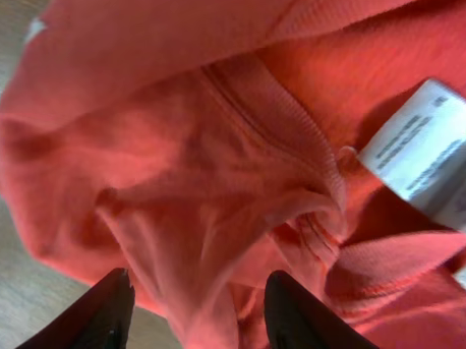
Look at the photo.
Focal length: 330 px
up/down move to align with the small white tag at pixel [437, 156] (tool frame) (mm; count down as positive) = -29
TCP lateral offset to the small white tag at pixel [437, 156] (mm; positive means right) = +78
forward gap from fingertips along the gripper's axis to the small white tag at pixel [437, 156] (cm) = 3
